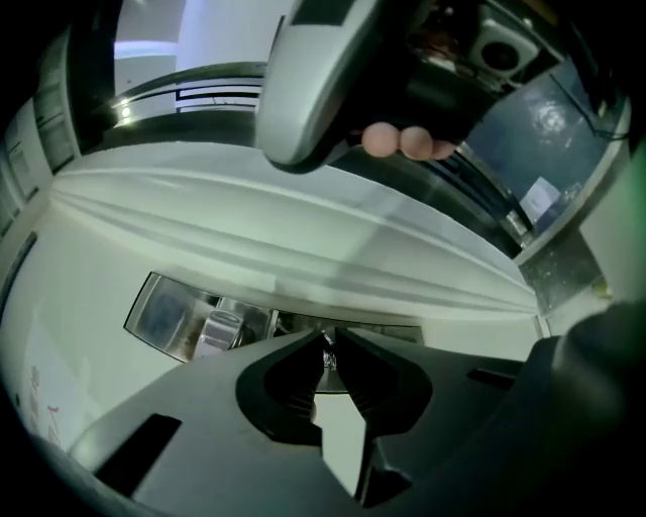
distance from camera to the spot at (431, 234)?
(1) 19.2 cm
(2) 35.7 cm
1
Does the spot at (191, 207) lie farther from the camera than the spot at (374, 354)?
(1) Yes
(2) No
1
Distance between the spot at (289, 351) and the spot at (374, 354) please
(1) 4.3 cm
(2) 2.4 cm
1
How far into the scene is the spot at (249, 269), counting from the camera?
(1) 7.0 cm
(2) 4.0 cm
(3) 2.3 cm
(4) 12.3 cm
4
